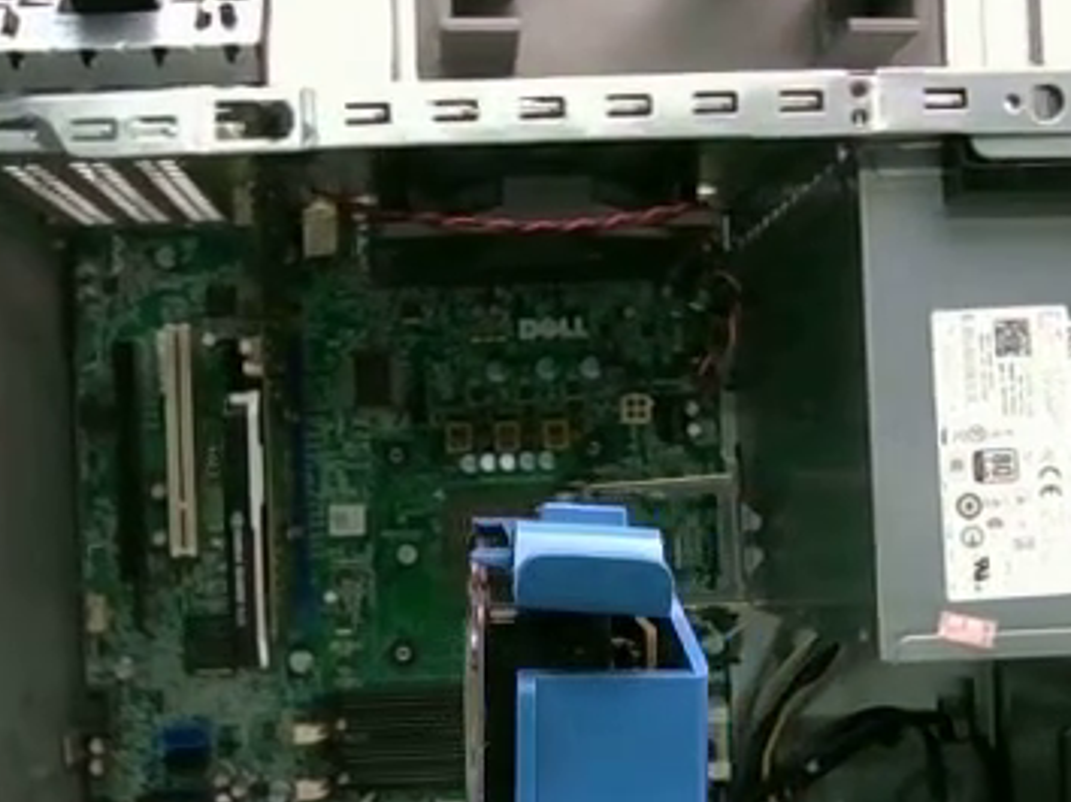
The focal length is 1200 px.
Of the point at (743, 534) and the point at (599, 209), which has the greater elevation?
point at (599, 209)

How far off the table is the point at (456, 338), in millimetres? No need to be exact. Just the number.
17

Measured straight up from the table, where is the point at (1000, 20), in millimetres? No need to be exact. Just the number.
0

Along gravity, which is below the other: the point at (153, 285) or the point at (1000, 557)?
point at (153, 285)

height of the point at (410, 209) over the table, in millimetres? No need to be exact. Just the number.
152

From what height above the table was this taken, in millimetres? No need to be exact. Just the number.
472

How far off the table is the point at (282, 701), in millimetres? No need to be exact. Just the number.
19

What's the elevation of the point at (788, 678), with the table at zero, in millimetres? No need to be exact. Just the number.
31

